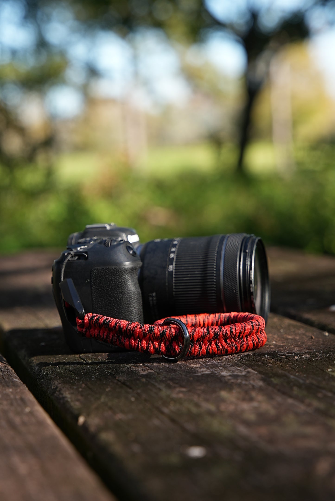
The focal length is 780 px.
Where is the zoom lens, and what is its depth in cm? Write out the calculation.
Position in the image: (204, 276)
Opposite edges: (139, 279), (268, 273)
Size in pixels = √((268 − 139)² + (279 − 273)²) = 129 px
Physical size ≈ 13.2 cm
Depth = focal length × physical size ÷ size in pixels = 780 × 13.2 ÷ 129 = 79.8 cm
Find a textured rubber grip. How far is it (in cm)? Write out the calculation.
Position in the image: (196, 275)
Opposite edges: (193, 312), (199, 238)
Size in pixels = √((199 − 193)² + (312 − 238)²) = 74 px
Physical size ≈ 7.7 cm
Depth = focal length × physical size ÷ size in pixels = 780 × 7.7 ÷ 74 = 81.2 cm
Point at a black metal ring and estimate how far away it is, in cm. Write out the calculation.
Position in the image: (185, 338)
Opposite edges: (177, 318), (180, 359)
Size in pixels = √((180 − 177)² + (359 − 318)²) = 41 px
Physical size ≈ 3.8 cm
Depth = focal length × physical size ÷ size in pixels = 780 × 3.8 ÷ 41 = 72.3 cm
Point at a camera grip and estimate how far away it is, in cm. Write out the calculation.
Position in the image: (117, 292)
Opposite edges: (103, 267), (133, 321)
Size in pixels = √((133 − 103)² + (321 − 267)²) = 62 px
Physical size ≈ 6.0 cm
Depth = focal length × physical size ÷ size in pixels = 780 × 6.0 ÷ 62 = 75.5 cm
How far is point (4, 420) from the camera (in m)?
0.624
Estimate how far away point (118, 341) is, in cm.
73.5
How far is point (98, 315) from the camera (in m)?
0.742
